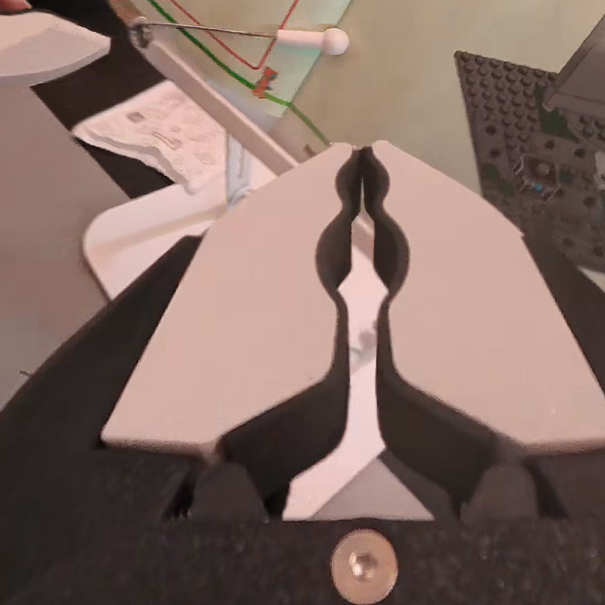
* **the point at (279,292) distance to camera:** 87 millimetres
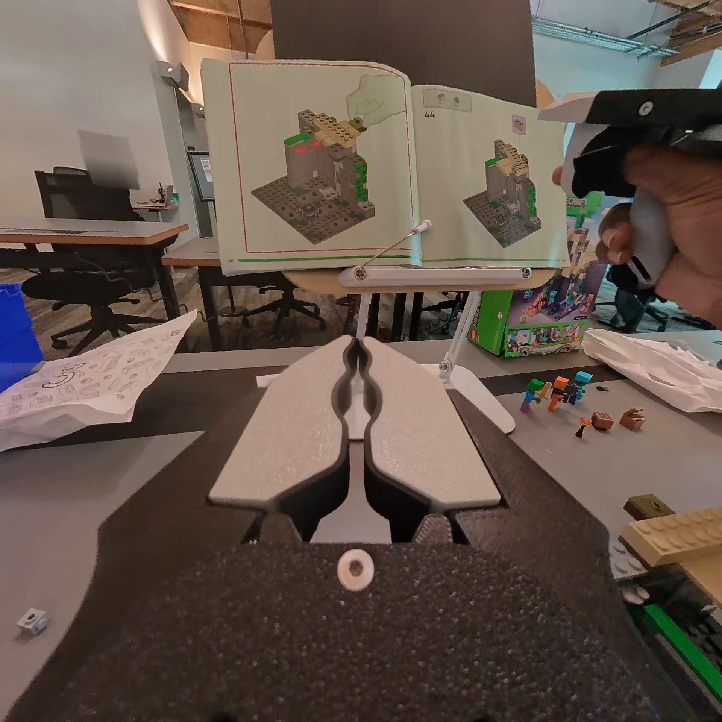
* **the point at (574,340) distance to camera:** 566 millimetres
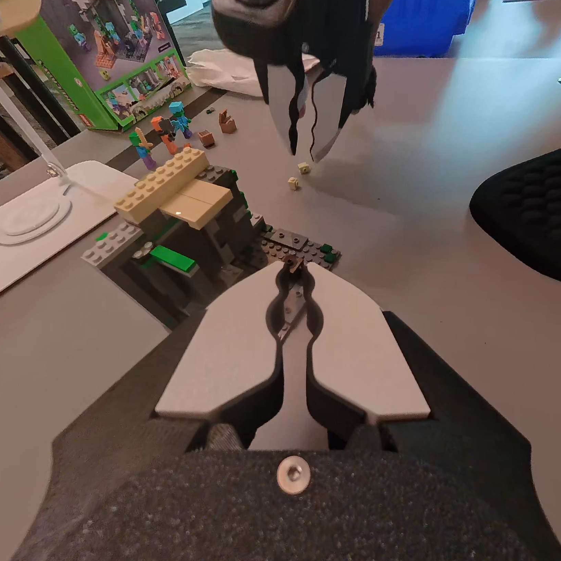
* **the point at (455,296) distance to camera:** 194 millimetres
